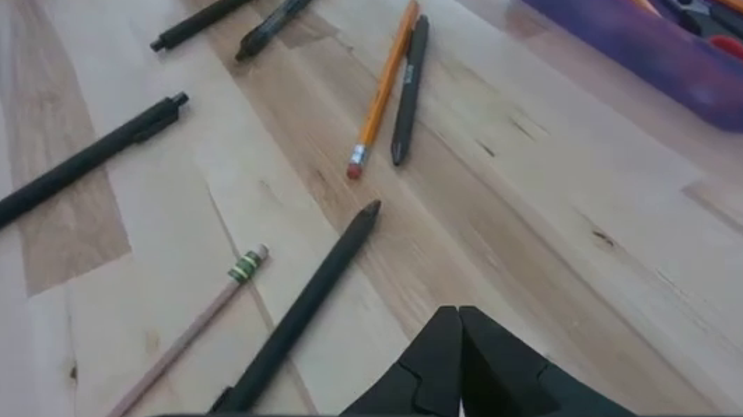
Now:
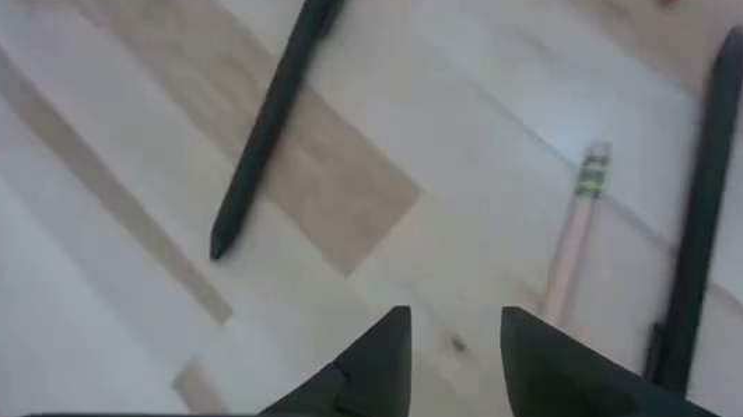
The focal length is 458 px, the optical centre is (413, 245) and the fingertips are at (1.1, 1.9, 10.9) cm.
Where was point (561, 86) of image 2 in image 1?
[261, 209]
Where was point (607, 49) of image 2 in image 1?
[302, 196]
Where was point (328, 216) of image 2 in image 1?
[51, 249]
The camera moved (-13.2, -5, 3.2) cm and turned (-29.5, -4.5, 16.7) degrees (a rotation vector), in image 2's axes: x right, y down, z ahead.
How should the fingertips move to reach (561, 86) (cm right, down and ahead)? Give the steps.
In image 1: (261, 209)
Lens distortion: small
Without the rotation = (261, 209) rotated by (29.5, 4.5, -16.7) degrees = (236, -3)
Disparity in x = 236 - 561 = -325 px
Pixels from centre = 236 - 413 = -177 px
Depth = (focal length * move right - pixels from centre * move ahead) / disparity = (458 * (-13.2) - (-177) * 3.2) / (-325) = (-6045.6 - (-566.4)) / (-325) = -5479.2 / (-325) = 16.9 cm
Right of the camera = (x - centre x) * depth / focal length = (561 - 413) * 16.9 / 458 = 5.5 cm
Down from the camera = (y - centre y) * depth / focal length = (86 - 245) * 16.9 / 458 = -5.9 cm
From the fingertips = (right, down, depth) - fingertips = (5.5, -5.9, 16.9) - (1.1, 1.9, 10.9) = (4.4, -7.8, 6.0) cm
Between the fingers? no
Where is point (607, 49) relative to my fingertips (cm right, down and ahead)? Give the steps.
In image 1: (302, 196)
Lens distortion: small
Without the rotation = (302, 196) rotated by (29.5, 4.5, -16.7) degrees = (272, -36)
Disparity in x = 272 - 607 = -335 px
Pixels from centre = 272 - 413 = -141 px
Depth = (focal length * move right - pixels from centre * move ahead) / disparity = (458 * (-13.2) - (-141) * 3.2) / (-335) = (-6045.6 - (-451.2)) / (-335) = -5594.4 / (-335) = 16.7 cm
Right of the camera = (x - centre x) * depth / focal length = (607 - 413) * 16.7 / 458 = 7.1 cm
Down from the camera = (y - centre y) * depth / focal length = (49 - 245) * 16.7 / 458 = -7.1 cm
From the fingertips = (right, down, depth) - fingertips = (7.1, -7.1, 16.7) - (1.1, 1.9, 10.9) = (6.0, -9.0, 5.8) cm
Between the fingers? no
